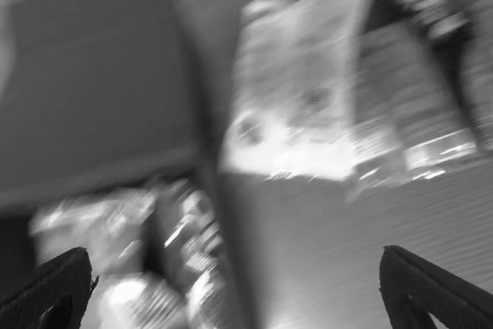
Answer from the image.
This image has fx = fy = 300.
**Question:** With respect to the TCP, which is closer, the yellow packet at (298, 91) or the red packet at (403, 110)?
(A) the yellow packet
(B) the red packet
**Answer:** (A)

